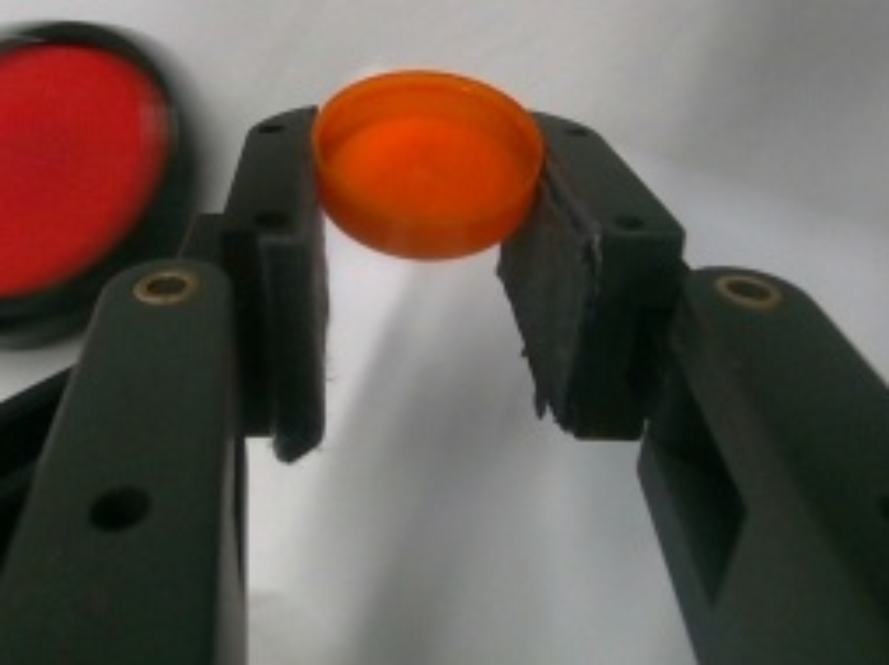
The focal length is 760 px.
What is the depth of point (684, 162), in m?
0.138
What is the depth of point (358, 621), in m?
0.116
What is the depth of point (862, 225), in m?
0.128
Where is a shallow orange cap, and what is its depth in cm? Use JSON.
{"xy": [428, 162], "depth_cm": 8.4}
